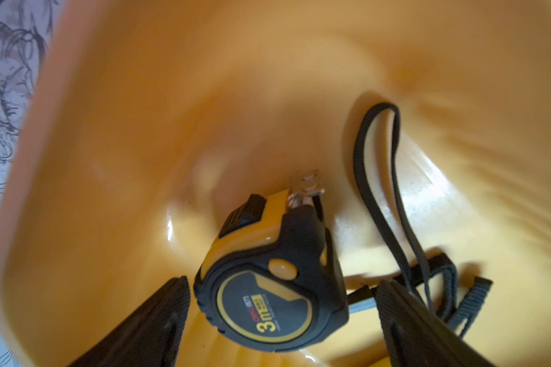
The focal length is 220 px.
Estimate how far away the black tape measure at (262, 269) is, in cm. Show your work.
Physical size: about 5.6 cm
Edge pixels: (194, 285), (335, 253)
Size in the image = sqrt((335 - 194)^2 + (285 - 253)^2) = 145 px
Distance from the camera = focal length * physical size / size in the image = 220 * 5.6 / 145 = 8.5 cm
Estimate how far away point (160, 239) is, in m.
0.119
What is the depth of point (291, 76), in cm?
9.0
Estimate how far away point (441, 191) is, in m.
0.098
